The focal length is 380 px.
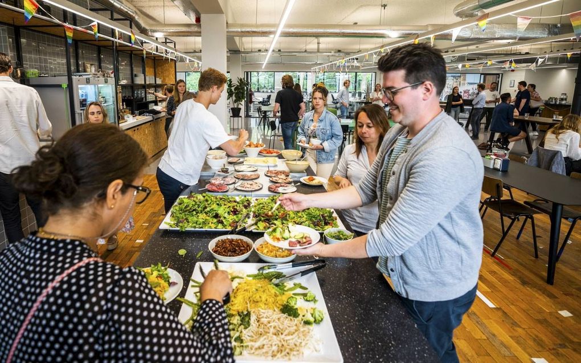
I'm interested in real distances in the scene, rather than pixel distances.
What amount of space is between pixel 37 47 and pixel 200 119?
512 cm

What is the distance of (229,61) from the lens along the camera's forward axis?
17.3 metres

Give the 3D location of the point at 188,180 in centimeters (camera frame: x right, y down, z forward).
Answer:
(-85, 0, 317)

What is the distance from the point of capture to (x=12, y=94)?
3303 millimetres

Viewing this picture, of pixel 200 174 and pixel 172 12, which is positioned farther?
pixel 172 12

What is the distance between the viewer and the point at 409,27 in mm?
9586

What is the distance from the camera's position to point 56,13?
22.9 feet

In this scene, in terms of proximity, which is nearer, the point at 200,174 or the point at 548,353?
the point at 548,353

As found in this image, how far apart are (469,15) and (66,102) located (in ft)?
23.3

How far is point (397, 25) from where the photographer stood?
1074 centimetres

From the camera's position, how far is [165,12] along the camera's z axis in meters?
10.6

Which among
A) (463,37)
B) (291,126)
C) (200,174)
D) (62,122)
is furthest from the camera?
(463,37)

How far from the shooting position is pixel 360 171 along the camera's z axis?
2.88 metres

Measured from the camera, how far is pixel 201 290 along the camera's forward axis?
1157 mm

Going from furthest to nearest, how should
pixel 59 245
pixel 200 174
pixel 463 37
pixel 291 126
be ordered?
pixel 463 37
pixel 291 126
pixel 200 174
pixel 59 245

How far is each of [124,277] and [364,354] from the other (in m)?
0.76

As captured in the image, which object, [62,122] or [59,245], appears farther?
[62,122]

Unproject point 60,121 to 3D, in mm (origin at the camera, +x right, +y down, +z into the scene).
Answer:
(-3460, -900, 5742)

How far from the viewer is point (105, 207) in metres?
0.97

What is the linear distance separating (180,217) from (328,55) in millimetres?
19171

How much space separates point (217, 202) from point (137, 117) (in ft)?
22.8

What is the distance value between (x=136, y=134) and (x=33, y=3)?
408cm

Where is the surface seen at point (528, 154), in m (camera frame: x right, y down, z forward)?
(6.37, -0.72, 10.21)
